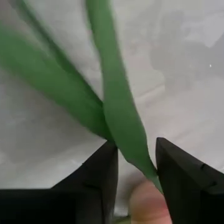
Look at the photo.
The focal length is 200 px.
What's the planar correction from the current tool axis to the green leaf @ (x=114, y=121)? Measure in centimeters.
Approximately 1.3cm to the left and 1.0cm up.

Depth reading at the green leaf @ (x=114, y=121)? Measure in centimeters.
The depth is 11.7cm.

